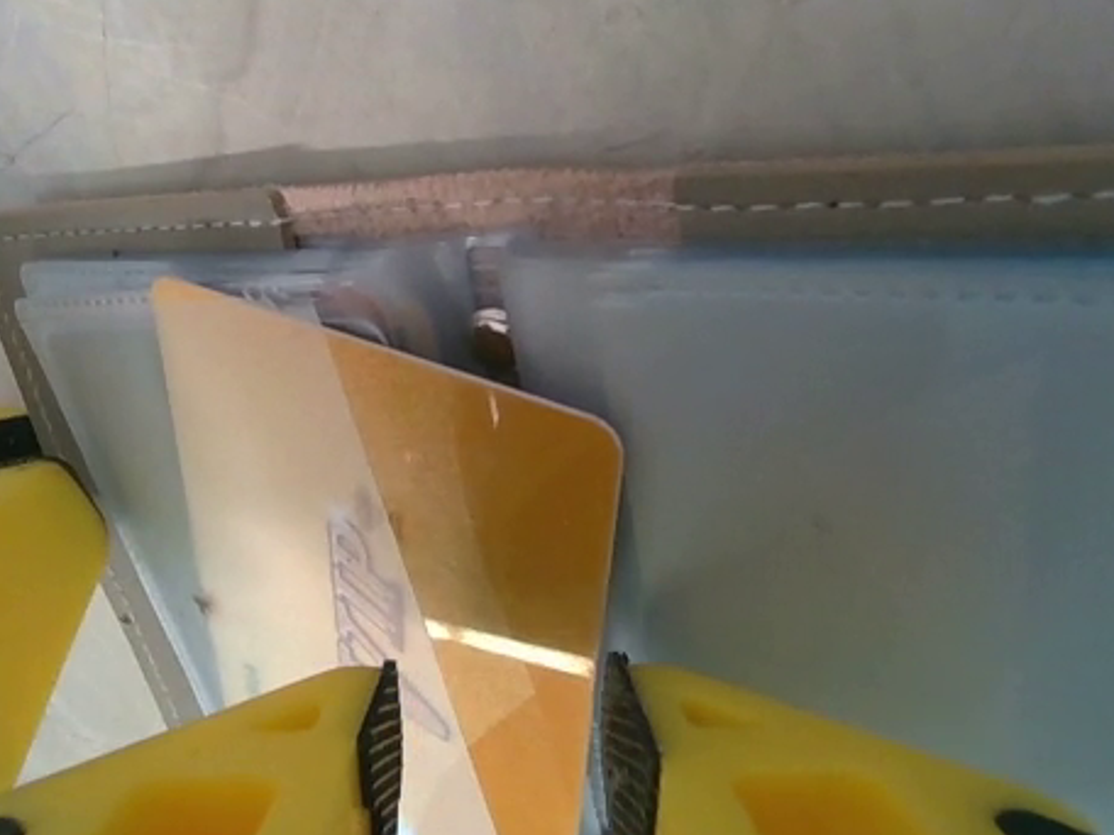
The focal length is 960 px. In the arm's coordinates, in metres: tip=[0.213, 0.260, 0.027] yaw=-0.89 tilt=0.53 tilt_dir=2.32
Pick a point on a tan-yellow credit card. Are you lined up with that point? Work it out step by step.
Tan-yellow credit card: at (406, 509)
Where the gripper would land: (536, 662)
Gap right in the picture: about -0.015 m
Gap up in the picture: about 0.015 m
Picture right, in the arm's axes = (cos(yaw), sin(yaw)) = (cos(-0.89), sin(-0.89)) = (0.629, -0.777)
Picture up, in the arm's axes = (-sin(yaw), cos(yaw)) = (0.777, 0.629)
Move = gap right * picture right + gap up * picture up = -0.015 * (0.629, -0.777) + 0.015 * (0.777, 0.629) = (0.002, 0.021) m
Goal = tip + move = (0.213, 0.260) + (0.002, 0.021) = (0.215, 0.281) m
Length of the move = sqrt(0.002^2 + 0.021^2) = 0.021 m
Lined up (within 0.02 m)? 0.021 >= 0.02, so no
